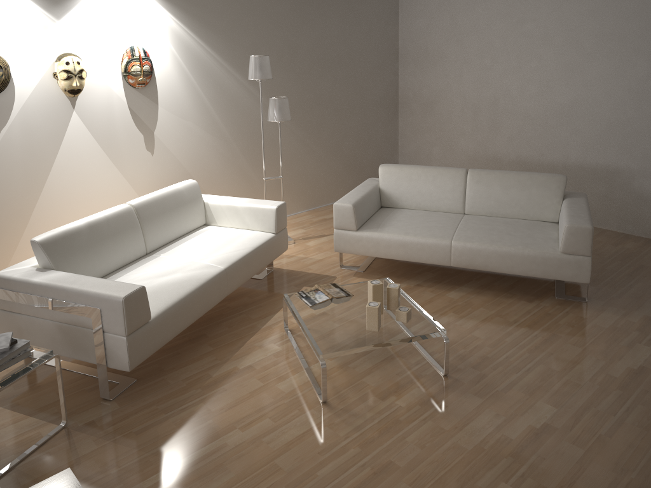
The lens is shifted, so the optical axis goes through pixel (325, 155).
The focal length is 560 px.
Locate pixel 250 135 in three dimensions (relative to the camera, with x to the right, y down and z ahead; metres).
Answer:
(-0.72, -0.19, 5.34)

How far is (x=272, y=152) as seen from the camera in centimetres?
555

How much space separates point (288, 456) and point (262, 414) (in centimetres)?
32

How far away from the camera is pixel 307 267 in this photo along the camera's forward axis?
444 cm

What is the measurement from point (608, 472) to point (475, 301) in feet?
5.11

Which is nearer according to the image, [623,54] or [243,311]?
[243,311]

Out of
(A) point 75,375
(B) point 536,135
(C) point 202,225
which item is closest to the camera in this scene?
(A) point 75,375

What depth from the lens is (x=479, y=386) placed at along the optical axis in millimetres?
2851

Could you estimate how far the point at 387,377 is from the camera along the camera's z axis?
9.66ft

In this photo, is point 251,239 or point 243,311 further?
point 251,239

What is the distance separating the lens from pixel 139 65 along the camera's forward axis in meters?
4.43

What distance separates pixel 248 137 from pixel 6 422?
3147 millimetres

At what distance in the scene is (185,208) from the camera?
161 inches

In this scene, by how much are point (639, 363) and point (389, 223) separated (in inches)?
71.2

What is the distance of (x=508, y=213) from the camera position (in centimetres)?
428

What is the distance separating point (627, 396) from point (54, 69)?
162 inches

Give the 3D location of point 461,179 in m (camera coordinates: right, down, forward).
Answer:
(1.08, 0.20, 4.42)

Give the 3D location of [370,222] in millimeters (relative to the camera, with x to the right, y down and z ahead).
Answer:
(350, 517, 4283)

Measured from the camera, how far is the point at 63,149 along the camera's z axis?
13.7 ft

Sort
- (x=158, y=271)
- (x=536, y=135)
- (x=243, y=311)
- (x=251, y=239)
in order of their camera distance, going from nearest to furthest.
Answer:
(x=158, y=271), (x=243, y=311), (x=251, y=239), (x=536, y=135)

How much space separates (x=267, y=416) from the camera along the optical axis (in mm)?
2648

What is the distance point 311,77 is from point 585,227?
3142 millimetres

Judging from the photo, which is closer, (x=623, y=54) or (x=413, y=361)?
(x=413, y=361)
